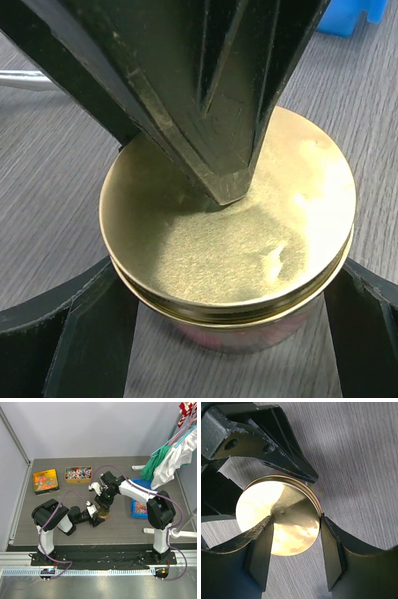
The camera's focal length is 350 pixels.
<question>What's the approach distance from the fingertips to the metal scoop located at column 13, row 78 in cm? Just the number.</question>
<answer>12</answer>
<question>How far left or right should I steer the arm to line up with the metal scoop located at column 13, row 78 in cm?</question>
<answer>left: 14</answer>
